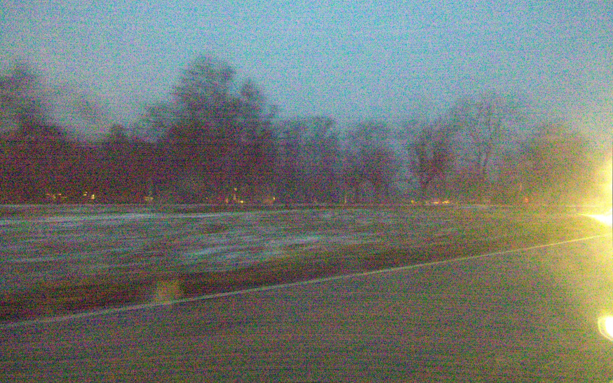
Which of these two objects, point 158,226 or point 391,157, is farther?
point 391,157

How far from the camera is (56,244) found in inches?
278

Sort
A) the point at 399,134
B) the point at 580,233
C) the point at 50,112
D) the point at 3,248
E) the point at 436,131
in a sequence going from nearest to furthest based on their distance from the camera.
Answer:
the point at 3,248
the point at 580,233
the point at 50,112
the point at 436,131
the point at 399,134

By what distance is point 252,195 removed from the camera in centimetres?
2612

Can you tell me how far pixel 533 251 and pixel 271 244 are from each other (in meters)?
6.83

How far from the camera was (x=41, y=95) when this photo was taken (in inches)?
691

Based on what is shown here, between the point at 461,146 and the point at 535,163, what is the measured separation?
280 inches

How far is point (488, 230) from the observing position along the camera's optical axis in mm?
11501

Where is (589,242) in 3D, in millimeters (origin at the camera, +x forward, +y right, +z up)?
(9874, 8819, -1472)

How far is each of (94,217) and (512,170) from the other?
113 ft

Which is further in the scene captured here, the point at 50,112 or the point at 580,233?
the point at 50,112

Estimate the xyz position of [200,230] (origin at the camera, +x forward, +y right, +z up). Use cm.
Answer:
(1025, -352, -115)

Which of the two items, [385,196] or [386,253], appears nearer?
[386,253]

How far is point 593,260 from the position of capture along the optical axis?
23.9 feet

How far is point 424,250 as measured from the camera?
25.5 ft

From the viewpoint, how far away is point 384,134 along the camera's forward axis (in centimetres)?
3221

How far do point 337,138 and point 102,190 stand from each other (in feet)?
201

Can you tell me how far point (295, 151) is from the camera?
29.6m

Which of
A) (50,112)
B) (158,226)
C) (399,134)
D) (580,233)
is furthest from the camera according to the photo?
(399,134)

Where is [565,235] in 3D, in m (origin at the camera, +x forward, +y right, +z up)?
(11.46, 9.35, -1.44)

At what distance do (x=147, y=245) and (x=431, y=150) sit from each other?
870 inches

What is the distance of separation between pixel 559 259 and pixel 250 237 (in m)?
7.64

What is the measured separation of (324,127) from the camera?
31905 mm
